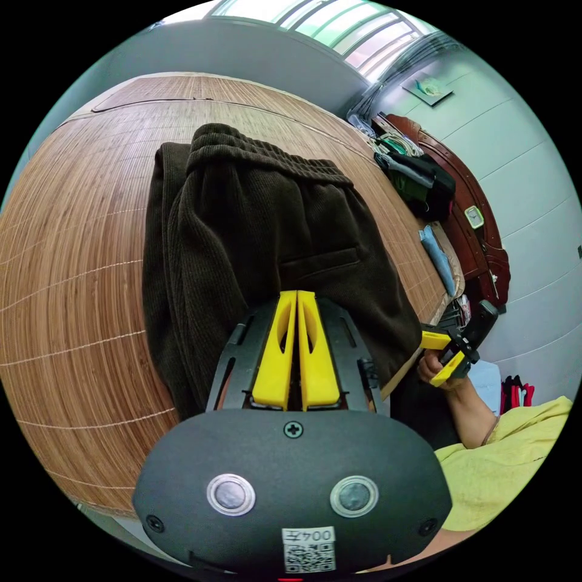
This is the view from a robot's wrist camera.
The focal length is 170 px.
The camera depth at the point at (211, 188) is 10.1 centimeters.
Between the point at (339, 376) and the point at (339, 358), the distance is 1.0 centimeters.
The nearer to the camera, of the point at (349, 240) and the point at (339, 376), is the point at (339, 376).
The distance of the point at (148, 321) from the point at (349, 240) is about 20.4 centimeters.
